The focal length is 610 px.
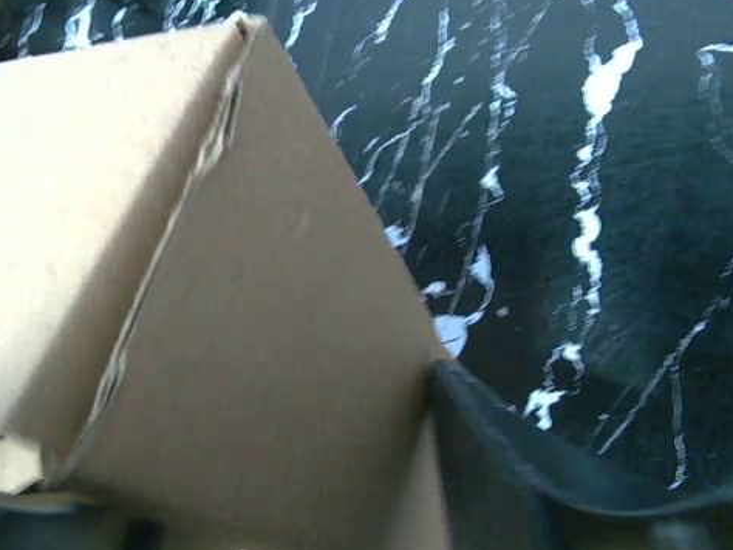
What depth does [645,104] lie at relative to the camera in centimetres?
21.3

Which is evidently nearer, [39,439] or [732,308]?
[39,439]

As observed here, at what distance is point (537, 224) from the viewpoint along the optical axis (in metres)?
0.224

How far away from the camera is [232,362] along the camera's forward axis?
0.265ft

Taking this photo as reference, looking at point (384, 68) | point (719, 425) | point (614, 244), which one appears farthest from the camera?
point (384, 68)

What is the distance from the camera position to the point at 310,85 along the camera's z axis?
28.4 centimetres

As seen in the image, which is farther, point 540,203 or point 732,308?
point 540,203

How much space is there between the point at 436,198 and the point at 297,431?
16.6 centimetres

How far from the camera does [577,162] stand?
0.221 m

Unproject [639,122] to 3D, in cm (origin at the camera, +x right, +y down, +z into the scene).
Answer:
(9.4, -5.3, 21.3)

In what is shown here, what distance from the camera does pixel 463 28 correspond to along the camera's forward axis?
25.1 centimetres

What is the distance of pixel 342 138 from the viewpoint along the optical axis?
0.271 meters

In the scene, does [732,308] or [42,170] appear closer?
[42,170]

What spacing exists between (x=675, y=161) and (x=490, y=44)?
8.5cm

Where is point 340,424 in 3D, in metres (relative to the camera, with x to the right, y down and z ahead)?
(-0.004, 0.025, 0.103)

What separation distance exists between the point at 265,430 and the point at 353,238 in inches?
1.52

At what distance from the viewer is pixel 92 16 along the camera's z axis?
373 mm

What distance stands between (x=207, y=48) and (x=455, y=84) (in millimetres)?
180

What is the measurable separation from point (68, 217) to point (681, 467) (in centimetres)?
19.2

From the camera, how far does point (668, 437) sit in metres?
0.194

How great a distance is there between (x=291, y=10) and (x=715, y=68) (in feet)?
0.615

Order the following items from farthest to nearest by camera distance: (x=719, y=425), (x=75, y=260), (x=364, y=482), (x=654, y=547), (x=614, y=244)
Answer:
(x=614, y=244) → (x=719, y=425) → (x=364, y=482) → (x=75, y=260) → (x=654, y=547)

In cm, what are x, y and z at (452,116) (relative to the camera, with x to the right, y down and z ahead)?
(3.4, -6.4, 24.7)
